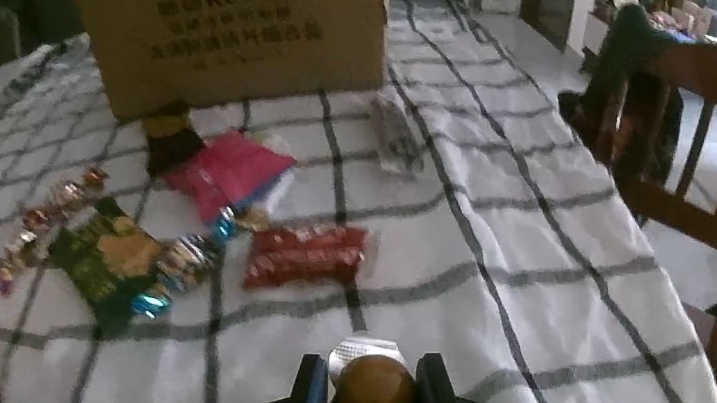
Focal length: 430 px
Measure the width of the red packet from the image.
2.2 cm
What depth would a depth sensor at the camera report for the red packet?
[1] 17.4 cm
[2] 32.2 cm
[1]
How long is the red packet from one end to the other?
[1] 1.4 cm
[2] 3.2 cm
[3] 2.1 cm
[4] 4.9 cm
[4]
